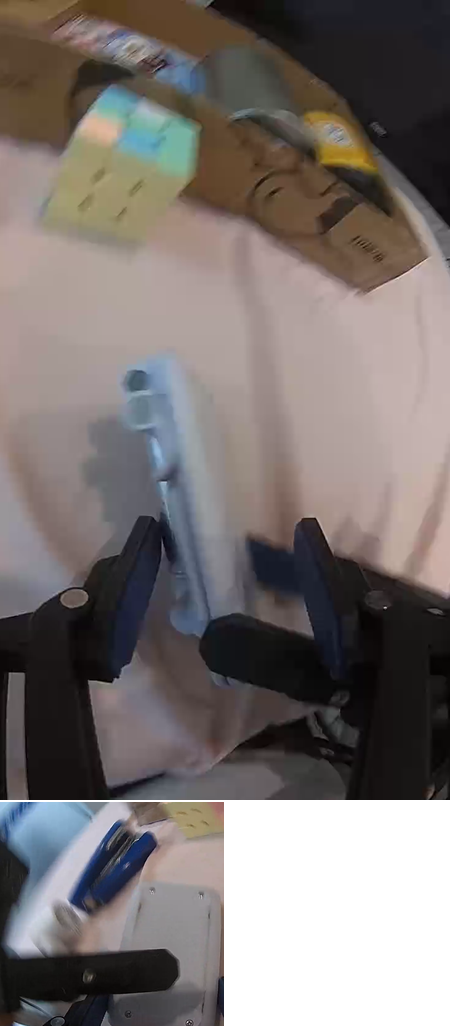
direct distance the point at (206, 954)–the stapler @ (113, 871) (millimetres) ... 173
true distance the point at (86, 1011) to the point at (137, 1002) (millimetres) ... 38
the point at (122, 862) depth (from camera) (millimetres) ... 253
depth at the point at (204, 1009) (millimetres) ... 97
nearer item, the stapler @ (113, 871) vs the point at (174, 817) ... point at (174, 817)
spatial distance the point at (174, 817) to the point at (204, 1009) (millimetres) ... 198
